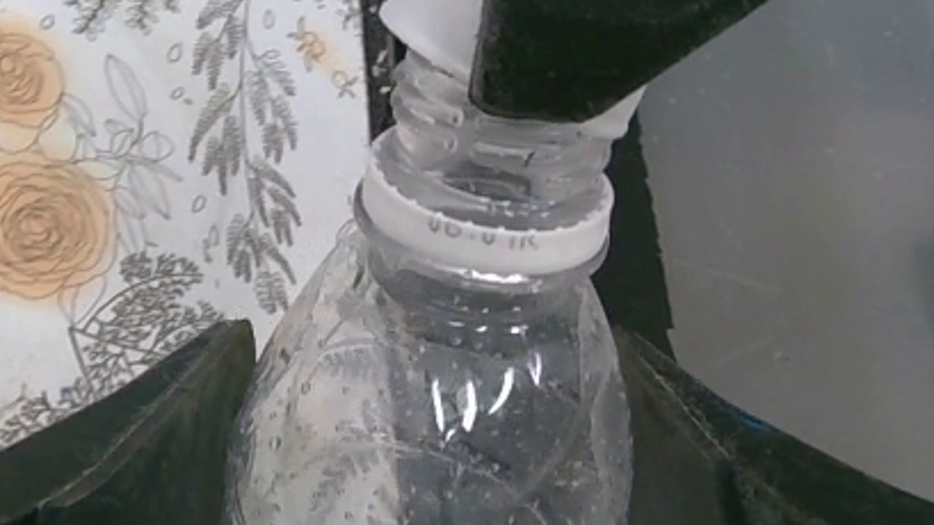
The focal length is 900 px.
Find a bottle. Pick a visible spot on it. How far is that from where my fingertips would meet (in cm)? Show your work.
Where the fingertips would meet: at (428, 349), depth ~ 14.9 cm
Bottle: at (432, 443), depth ~ 10.7 cm
Ahead = object depth - fingertip depth = 10.7 - 14.9 = -4.2 cm
Right of the fingertips ~ 0.1 cm
Down from the fingertips ~ 0.6 cm
Straight-line distance = sqrt(ahead**2 + right**2 + down**2) = sqrt((-4.2)**2 + 0.1**2 + 0.6**2) = 4.2 cm
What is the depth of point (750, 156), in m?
0.44
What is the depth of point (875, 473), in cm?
44.3
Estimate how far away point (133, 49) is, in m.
0.26
